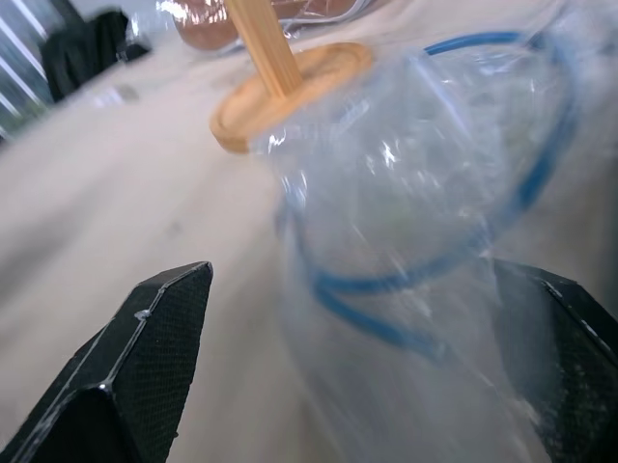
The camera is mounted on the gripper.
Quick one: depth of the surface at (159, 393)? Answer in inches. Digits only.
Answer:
2.7
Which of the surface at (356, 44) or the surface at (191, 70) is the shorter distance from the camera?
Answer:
surface at (356, 44)
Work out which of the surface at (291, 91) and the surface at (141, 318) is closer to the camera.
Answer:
surface at (141, 318)
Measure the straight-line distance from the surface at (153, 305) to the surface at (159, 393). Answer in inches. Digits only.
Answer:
0.6
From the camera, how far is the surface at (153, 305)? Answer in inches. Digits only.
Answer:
2.8
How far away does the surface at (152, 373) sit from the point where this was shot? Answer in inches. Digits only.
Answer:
2.6
